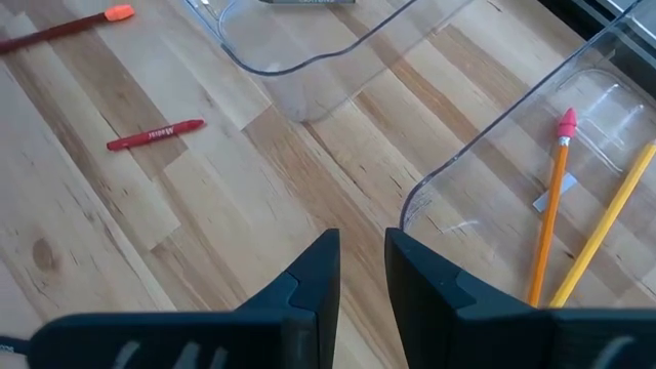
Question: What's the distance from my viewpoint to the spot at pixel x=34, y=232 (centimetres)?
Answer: 28.9 centimetres.

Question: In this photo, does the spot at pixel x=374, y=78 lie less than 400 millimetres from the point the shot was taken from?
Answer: Yes.

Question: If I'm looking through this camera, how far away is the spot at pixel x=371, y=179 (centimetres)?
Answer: 27.9 centimetres.

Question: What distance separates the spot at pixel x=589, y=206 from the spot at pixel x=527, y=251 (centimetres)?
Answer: 6.2 centimetres.

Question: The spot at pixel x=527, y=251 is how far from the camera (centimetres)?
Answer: 26.1 centimetres.

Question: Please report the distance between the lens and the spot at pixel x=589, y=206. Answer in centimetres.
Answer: 26.3 centimetres.

